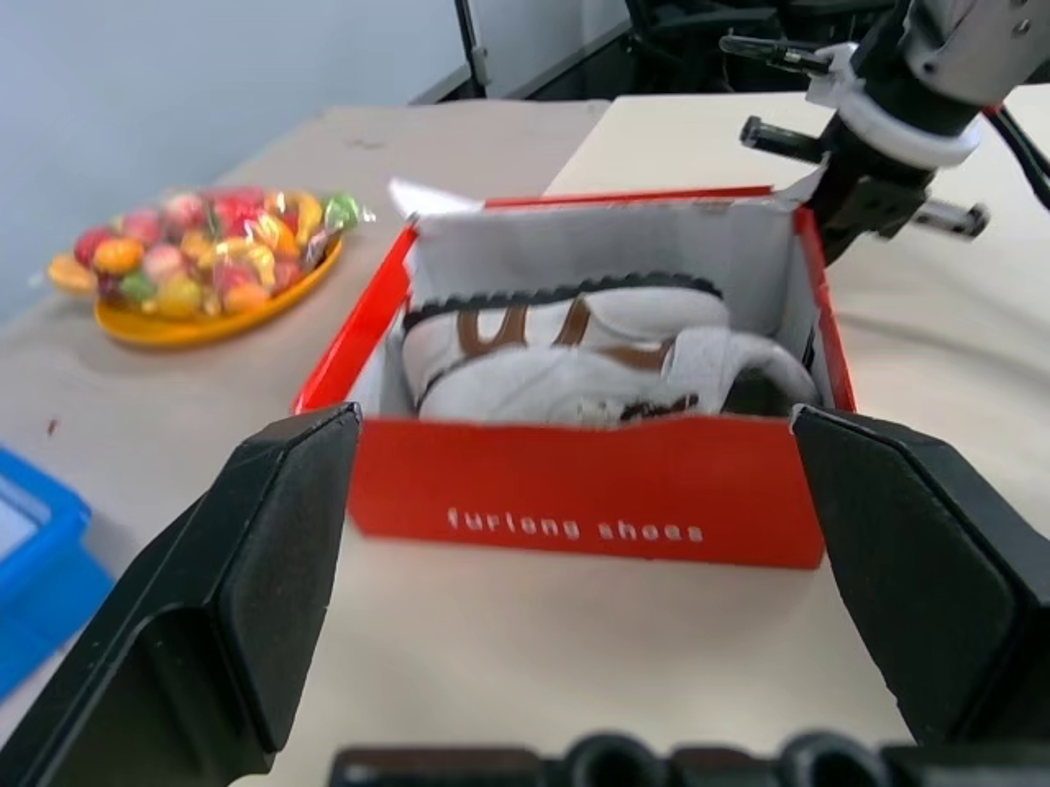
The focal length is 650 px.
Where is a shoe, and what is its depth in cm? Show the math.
Location: (575, 386)
Edges: (422, 401), (797, 361)
Apparent span = √((797 − 422)² + (401 − 361)²) = 377 px
True span ≈ 15.0 cm
Distance from the camera = focal length × true span ÷ apparent span = 650 × 15.0 ÷ 377 = 25.9 cm
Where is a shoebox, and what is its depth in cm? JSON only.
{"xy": [680, 487], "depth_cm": 22.9}
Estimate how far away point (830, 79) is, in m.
0.303
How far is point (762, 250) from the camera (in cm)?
31.6
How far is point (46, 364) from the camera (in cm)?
45.1
